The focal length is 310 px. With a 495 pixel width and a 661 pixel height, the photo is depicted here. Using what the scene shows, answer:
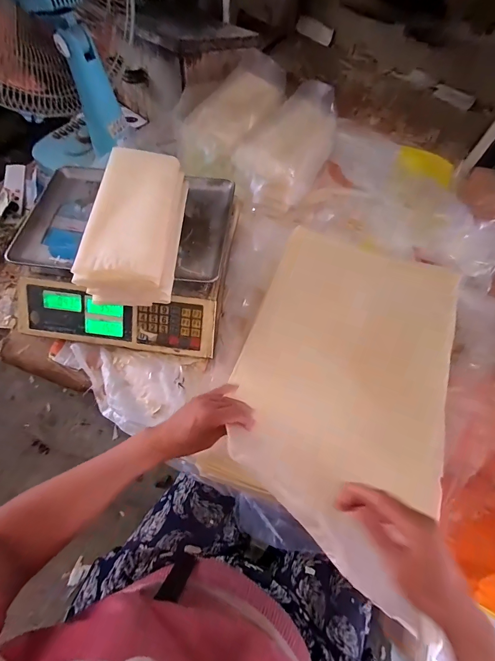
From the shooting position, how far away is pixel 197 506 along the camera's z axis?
0.481 m

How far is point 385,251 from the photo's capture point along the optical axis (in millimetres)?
620

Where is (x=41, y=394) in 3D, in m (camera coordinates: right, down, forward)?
(-0.642, 0.200, 0.952)

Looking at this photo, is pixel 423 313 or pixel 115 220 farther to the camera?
pixel 423 313

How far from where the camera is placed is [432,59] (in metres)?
0.947

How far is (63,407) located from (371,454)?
879 millimetres

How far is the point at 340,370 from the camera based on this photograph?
65.1 centimetres

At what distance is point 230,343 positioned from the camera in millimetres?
536

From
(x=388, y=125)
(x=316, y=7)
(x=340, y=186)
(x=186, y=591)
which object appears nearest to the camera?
(x=186, y=591)

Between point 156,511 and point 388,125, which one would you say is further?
point 388,125

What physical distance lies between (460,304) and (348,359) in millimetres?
229

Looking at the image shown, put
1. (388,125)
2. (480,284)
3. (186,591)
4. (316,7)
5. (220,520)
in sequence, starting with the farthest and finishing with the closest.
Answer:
(316,7) → (388,125) → (480,284) → (220,520) → (186,591)

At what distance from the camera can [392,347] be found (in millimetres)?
607

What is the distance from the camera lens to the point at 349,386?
0.638 metres

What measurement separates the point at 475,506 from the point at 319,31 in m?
1.410

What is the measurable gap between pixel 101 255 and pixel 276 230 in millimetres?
348

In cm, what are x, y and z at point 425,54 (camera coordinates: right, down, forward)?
(55.4, -86.1, 95.2)

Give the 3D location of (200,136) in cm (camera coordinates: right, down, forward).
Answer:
(-9.5, -38.7, 61.1)

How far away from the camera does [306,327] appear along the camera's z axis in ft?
2.211

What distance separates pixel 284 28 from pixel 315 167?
81.3 centimetres

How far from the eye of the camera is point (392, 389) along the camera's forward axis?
0.593 meters

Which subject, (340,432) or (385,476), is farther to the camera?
(340,432)

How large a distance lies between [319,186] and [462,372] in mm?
488
